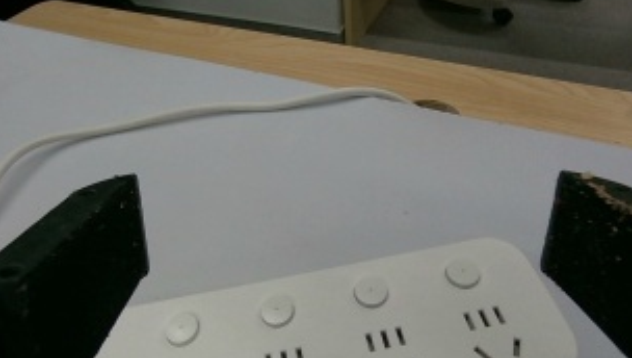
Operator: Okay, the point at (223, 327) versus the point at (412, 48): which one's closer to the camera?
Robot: the point at (223, 327)
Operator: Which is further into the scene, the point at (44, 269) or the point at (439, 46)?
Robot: the point at (439, 46)
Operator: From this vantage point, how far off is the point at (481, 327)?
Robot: approx. 18.6 centimetres
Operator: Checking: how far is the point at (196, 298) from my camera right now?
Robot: approx. 20.4 centimetres
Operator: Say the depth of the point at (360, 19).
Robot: approx. 156.1 centimetres
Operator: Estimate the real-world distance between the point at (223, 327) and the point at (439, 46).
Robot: approx. 155.2 centimetres
